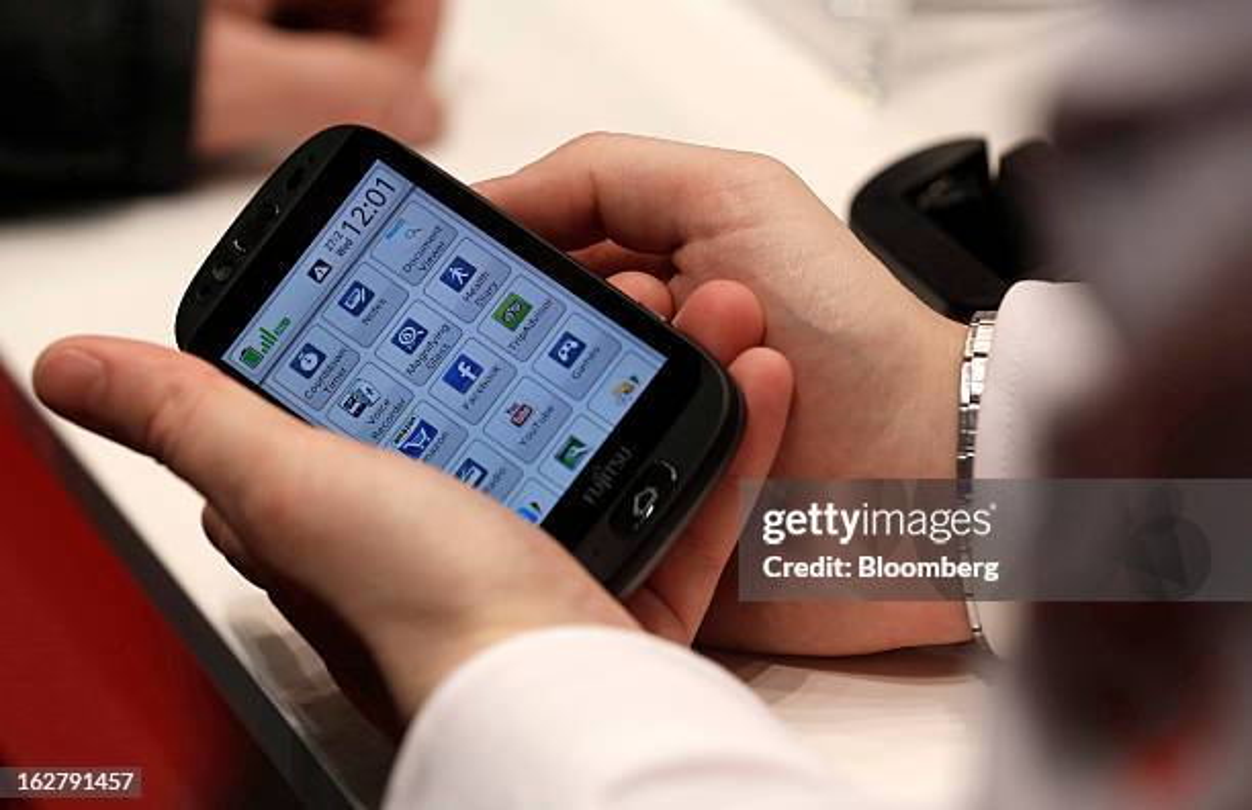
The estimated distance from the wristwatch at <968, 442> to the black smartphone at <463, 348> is 0.112 m.
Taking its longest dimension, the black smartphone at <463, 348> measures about 0.115 m.
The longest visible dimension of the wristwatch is 0.073 m.
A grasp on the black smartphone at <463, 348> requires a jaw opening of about 0.054 m.
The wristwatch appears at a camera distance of 0.553 m.
